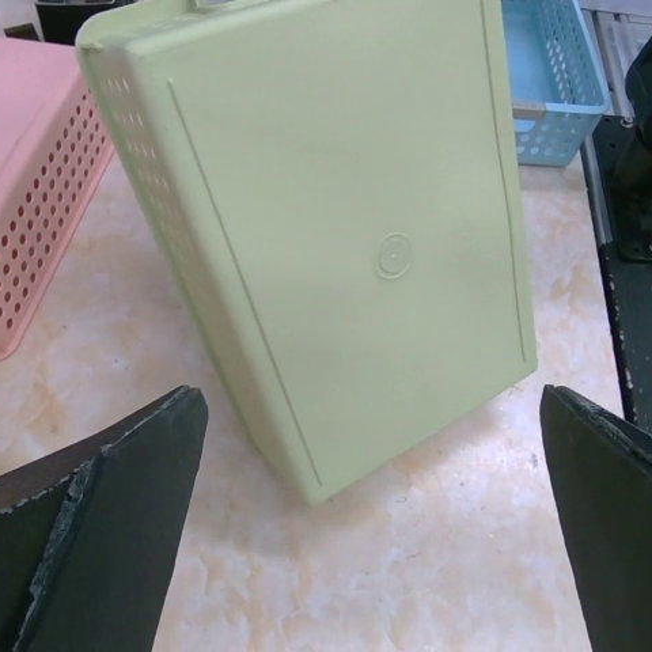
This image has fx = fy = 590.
[request] How far forward, along the gripper's axis, is the yellow container at <307, 114> from the tips of the jaws?
[reply] roughly 16.6 cm
[request] If I wanted my jaws lined up with the yellow container at <307, 114>, how far would I slide sideways?
[reply] left 2.9 cm
